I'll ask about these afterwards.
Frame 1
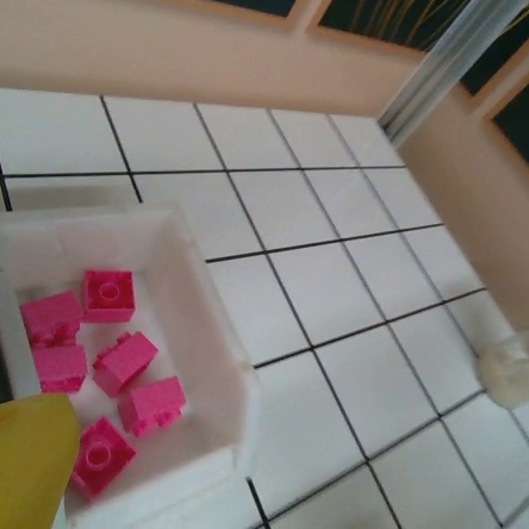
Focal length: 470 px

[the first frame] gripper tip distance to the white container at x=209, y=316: 20.6 cm.
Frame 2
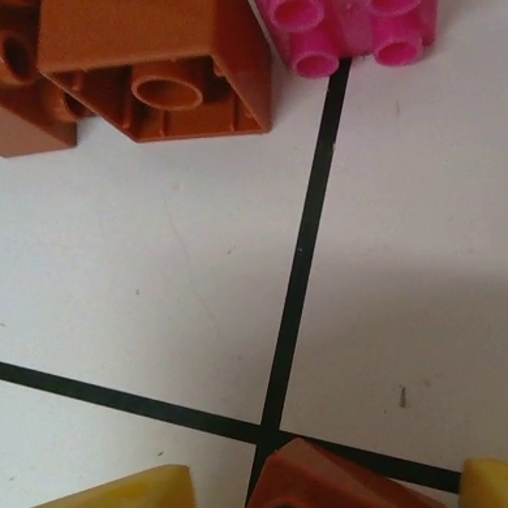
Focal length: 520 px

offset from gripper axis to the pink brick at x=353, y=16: 0.5 cm to the right / 7.7 cm up.
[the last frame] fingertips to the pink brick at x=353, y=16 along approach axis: 3.6 cm.
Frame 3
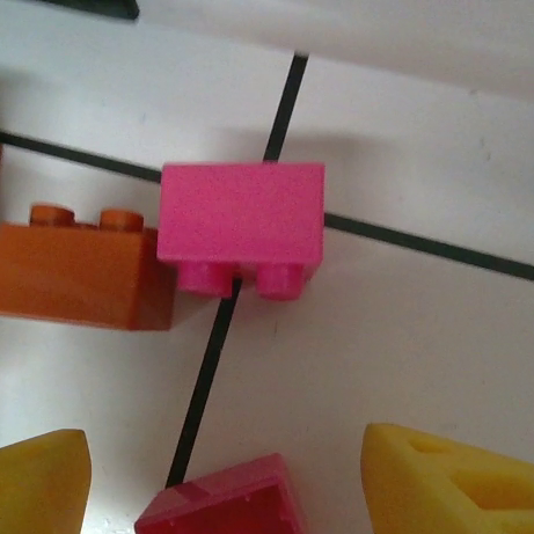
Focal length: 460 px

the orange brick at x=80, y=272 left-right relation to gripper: Left.
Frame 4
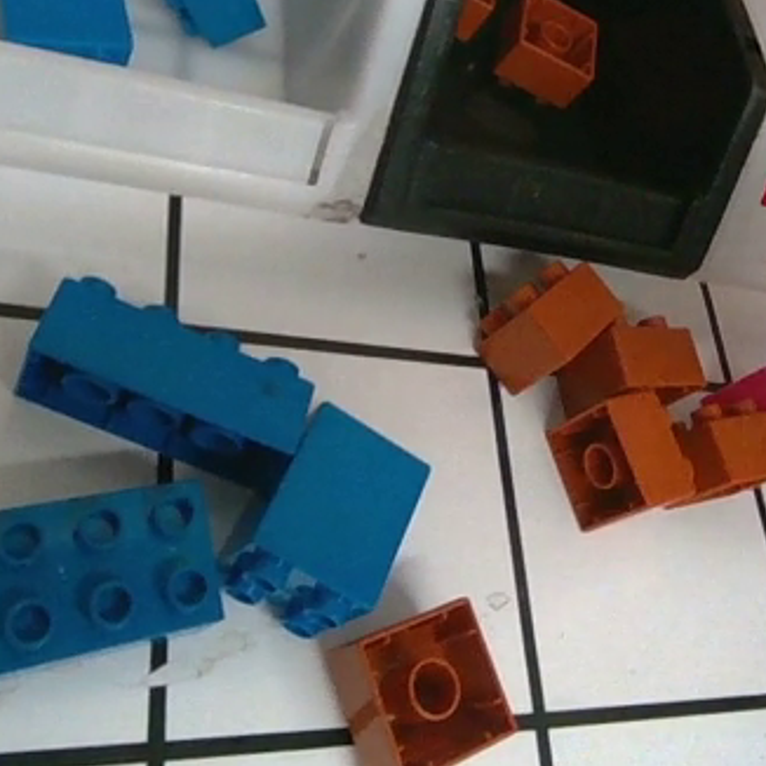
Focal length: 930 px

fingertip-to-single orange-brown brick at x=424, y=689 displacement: 0.4 cm to the right / 11.7 cm down / 8.0 cm forward.
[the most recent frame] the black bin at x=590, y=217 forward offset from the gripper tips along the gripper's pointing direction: 19.3 cm.
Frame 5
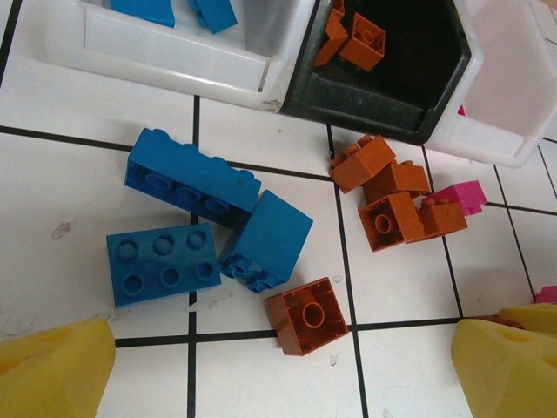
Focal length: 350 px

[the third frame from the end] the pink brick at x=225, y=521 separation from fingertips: 1.4 cm.
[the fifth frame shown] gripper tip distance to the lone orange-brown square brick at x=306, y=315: 9.9 cm.
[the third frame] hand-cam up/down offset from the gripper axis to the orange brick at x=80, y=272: 3.4 cm up.
